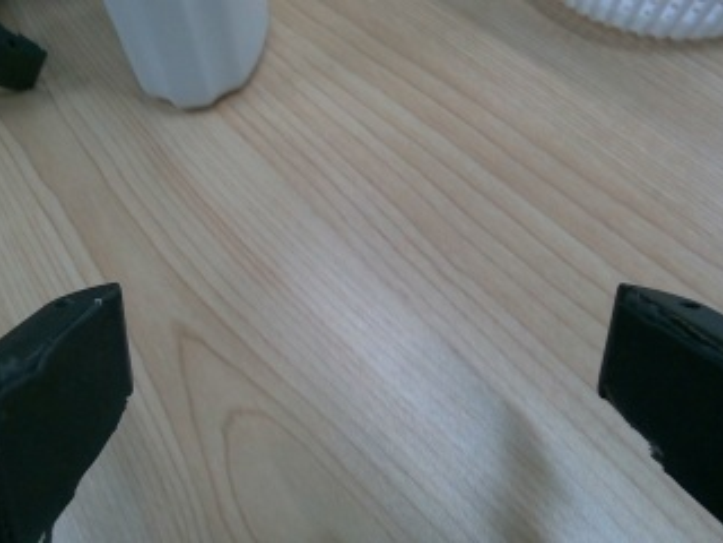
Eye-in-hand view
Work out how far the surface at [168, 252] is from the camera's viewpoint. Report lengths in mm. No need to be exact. About 153mm
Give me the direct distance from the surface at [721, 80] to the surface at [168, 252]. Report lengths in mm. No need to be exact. About 206mm
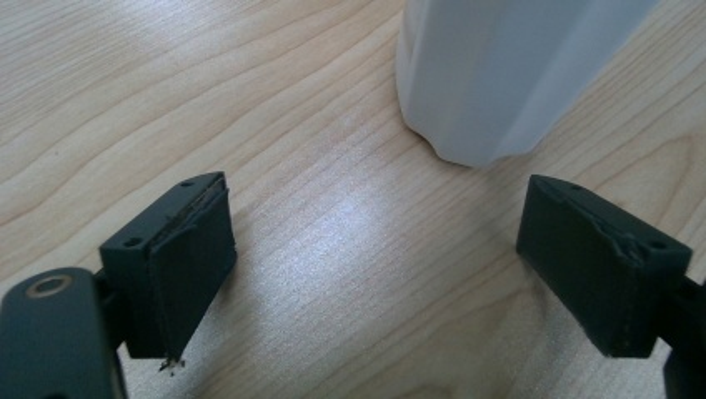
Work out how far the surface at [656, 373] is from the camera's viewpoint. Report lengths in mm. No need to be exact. About 88mm
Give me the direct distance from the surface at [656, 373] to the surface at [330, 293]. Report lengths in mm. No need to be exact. About 83mm
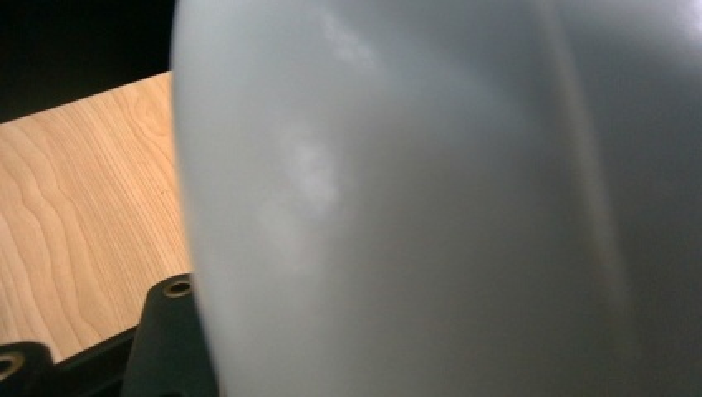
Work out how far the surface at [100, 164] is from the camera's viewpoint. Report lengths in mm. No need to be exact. About 335mm
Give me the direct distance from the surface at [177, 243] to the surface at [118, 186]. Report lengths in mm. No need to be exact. About 91mm
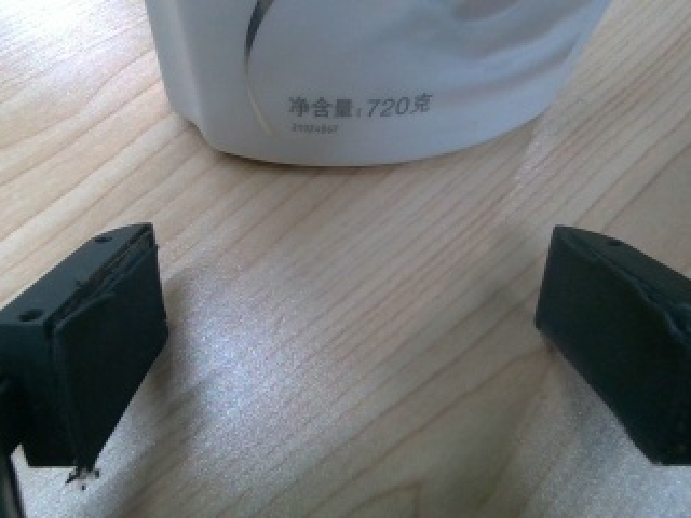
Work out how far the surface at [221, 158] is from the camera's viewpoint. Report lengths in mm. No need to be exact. About 117mm
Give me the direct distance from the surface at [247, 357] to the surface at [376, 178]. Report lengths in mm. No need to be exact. About 54mm
